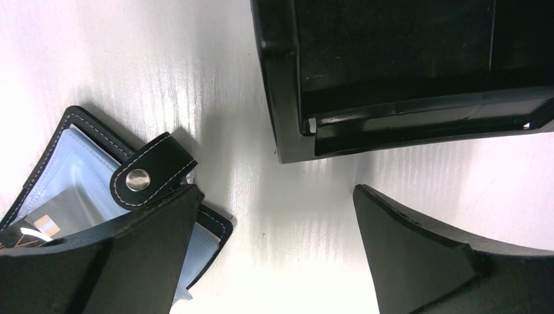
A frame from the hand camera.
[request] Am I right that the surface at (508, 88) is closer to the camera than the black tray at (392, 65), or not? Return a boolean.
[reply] true
